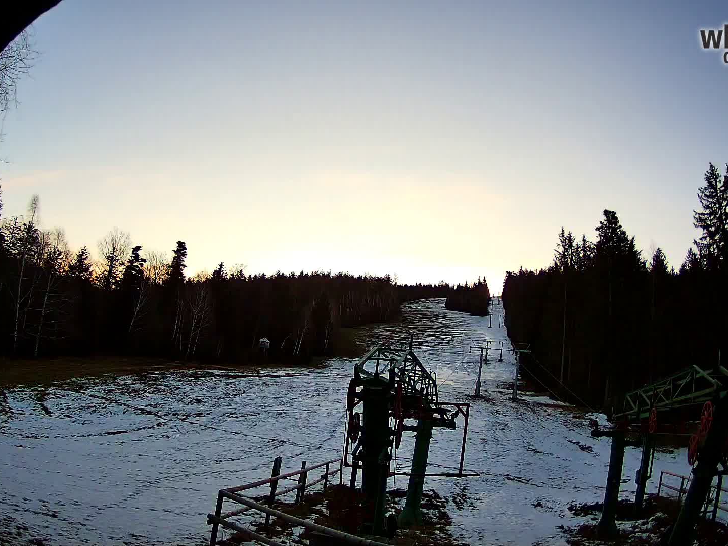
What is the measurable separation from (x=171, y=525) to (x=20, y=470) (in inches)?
286

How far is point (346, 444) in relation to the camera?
1548 centimetres

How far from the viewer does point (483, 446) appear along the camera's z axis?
3236 cm

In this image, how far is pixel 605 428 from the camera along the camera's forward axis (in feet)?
119

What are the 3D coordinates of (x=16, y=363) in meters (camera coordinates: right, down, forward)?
(-32.13, 8.40, 44.68)

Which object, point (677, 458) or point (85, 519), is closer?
point (85, 519)

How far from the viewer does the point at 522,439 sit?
34.6m

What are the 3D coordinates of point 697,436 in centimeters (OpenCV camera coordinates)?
(926, 456, 1400)

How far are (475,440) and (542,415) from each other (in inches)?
441

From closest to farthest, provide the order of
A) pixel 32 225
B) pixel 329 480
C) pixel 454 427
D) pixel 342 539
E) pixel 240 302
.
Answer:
pixel 342 539 → pixel 454 427 → pixel 329 480 → pixel 32 225 → pixel 240 302

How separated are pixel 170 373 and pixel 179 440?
23461 mm

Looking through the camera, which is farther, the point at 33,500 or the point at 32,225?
the point at 32,225

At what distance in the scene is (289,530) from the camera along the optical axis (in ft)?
51.1

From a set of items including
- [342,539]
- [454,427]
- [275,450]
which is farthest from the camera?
[275,450]

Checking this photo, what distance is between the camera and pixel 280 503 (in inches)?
718

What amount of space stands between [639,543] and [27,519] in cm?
1914

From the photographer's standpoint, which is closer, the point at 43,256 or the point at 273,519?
the point at 273,519

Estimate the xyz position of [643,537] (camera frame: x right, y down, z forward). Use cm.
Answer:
(964, 915, 1735)

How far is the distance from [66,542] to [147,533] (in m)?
2.32

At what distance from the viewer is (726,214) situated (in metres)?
36.0

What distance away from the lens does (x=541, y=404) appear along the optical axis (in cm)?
4724

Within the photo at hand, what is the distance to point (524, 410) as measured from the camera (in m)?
43.5

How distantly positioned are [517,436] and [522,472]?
310 inches
